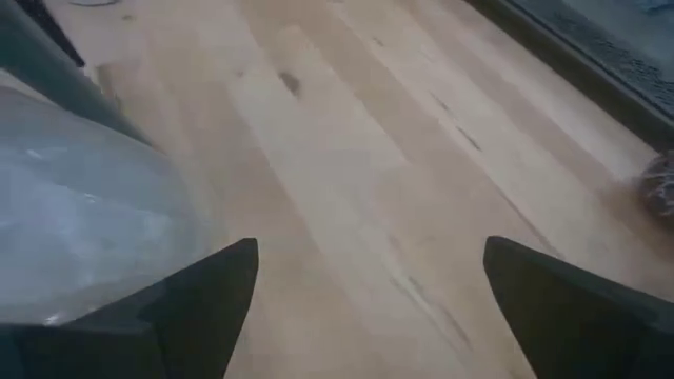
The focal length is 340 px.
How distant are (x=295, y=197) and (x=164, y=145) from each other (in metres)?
0.10

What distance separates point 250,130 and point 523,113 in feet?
0.71

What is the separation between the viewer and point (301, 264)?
0.20 metres

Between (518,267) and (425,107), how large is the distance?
20.3cm

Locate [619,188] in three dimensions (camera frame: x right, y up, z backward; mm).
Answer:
(199, 2, -241)

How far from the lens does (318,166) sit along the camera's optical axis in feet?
0.77

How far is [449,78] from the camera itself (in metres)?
0.29

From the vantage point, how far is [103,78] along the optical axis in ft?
0.88

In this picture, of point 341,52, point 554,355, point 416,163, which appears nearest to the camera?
point 554,355

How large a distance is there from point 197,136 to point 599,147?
0.30 m

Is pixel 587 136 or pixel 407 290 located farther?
pixel 587 136

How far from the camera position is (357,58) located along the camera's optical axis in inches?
11.80

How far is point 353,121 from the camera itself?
259 mm

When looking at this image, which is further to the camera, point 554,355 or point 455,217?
point 455,217

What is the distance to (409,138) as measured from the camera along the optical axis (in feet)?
0.83

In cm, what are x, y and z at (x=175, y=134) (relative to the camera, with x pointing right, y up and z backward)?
(-11.7, 4.1, -24.2)

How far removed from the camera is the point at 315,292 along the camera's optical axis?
0.621 feet

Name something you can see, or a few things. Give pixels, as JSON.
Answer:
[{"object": "bottle", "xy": [85, 211]}]
